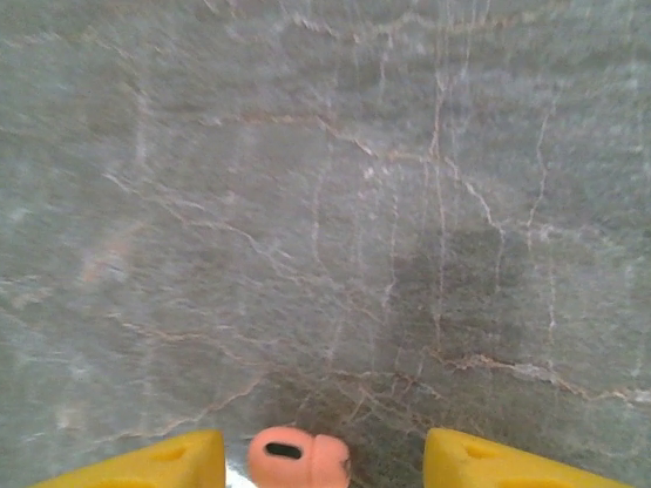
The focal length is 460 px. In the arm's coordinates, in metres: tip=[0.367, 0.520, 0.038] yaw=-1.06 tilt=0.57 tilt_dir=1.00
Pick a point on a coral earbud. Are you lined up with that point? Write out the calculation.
Coral earbud: pixel (297, 455)
Spot straight below the gripper: (332, 441)
Error right in the picture: about -0.006 m
Error up in the picture: about -0.003 m
Picture right, in the arm's axes = (cos(yaw), sin(yaw)) = (cos(-1.06), sin(-1.06)) = (0.489, -0.872)
Picture up, in the arm's axes = (-sin(yaw), cos(yaw)) = (0.872, 0.489)
Move = error right * picture right + error up * picture up = -0.006 * (0.489, -0.872) + (-0.003) * (0.872, 0.489) = (-0.006, 0.004) m
Target = tip + move = (0.367, 0.520) + (-0.006, 0.004) = (0.361, 0.524) m
Distance to move = sqrt((-0.006)^2 + 0.004^2) = 0.007 m
Lined up (within 0.02 m)? 0.007 < 0.02, so yes
